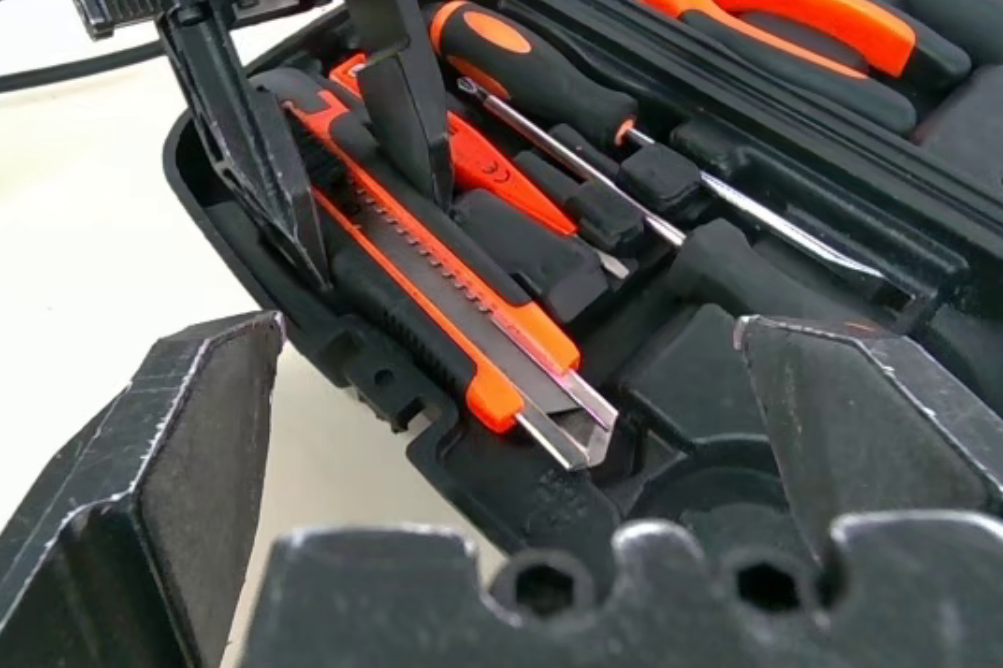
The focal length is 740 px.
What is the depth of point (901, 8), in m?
0.242
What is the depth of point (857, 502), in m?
0.076
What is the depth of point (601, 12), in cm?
24.7
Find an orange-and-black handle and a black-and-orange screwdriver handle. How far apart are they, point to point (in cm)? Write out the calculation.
Orange-and-black handle: at (977, 0), depth ~ 22.8 cm
Black-and-orange screwdriver handle: at (481, 45), depth ~ 24.6 cm
Difference across the image ~ 15.4 cm
Depth difference = 24.6 - 22.8 = 1.8 cm
Total distance = sqrt(difference across the image**2 + depth difference**2) = sqrt(15.4**2 + 1.8**2) = 15.5 cm
